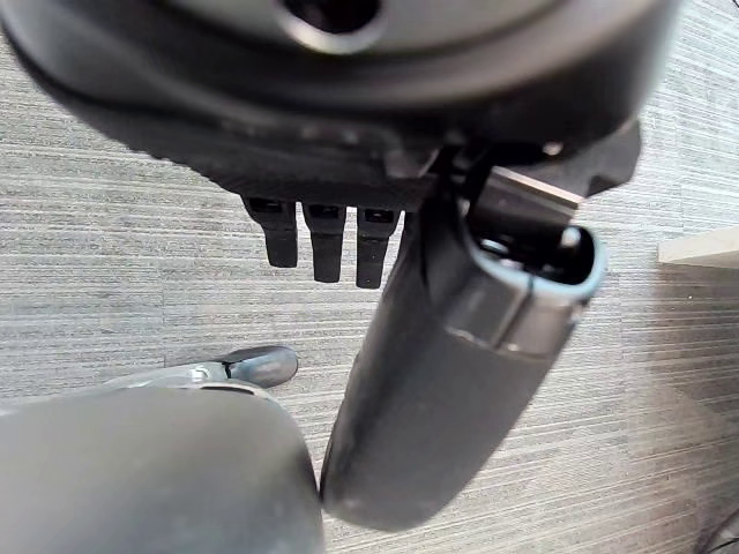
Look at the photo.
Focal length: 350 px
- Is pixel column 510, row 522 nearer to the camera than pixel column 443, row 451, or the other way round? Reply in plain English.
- It's pixel column 443, row 451.
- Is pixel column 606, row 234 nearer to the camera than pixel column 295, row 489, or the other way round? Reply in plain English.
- It's pixel column 295, row 489.
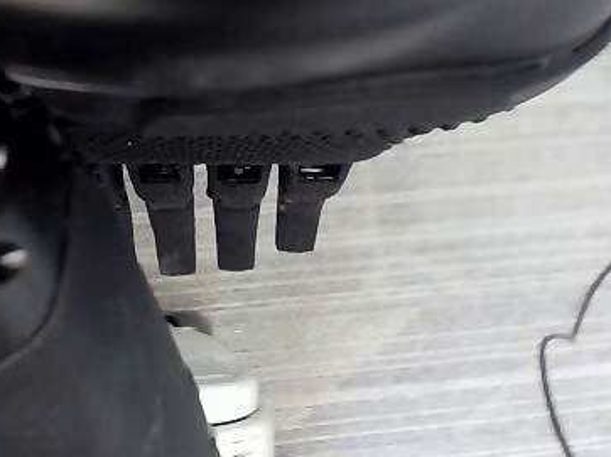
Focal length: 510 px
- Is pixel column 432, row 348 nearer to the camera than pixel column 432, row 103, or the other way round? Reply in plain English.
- It's pixel column 432, row 103.
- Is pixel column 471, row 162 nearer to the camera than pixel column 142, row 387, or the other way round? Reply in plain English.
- It's pixel column 142, row 387.
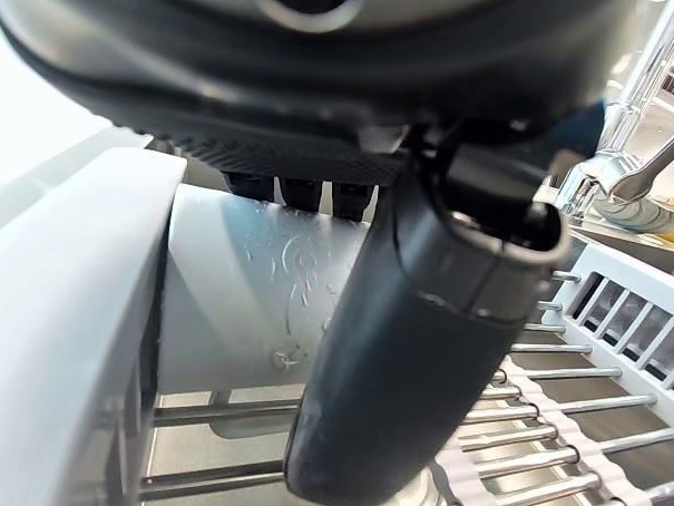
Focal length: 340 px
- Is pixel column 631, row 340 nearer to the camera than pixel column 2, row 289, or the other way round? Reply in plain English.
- It's pixel column 2, row 289.
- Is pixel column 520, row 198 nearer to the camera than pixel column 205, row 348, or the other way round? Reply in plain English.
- It's pixel column 520, row 198.
